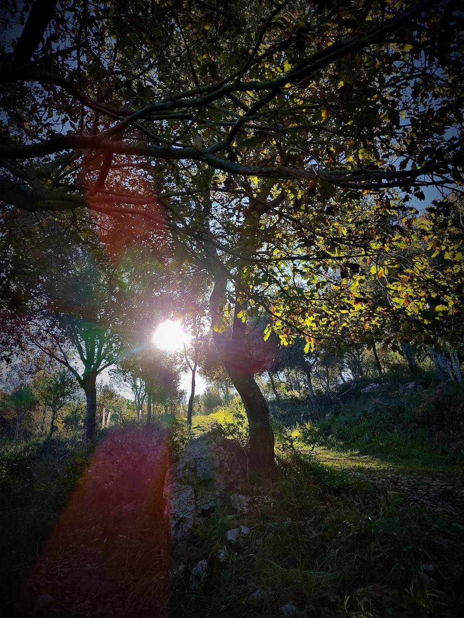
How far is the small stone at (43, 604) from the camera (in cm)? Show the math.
Opposite edges: (33, 609), (52, 597)
Actual size: about 27.1 cm
Size in pixels = sqrt((52 - 33)^2 + (609 - 597)^2) = 22 px
Focal length: about 280 px
Depth = focal length * actual size / size in pixels = 280 * 27.1 / 22 = 344.9 cm
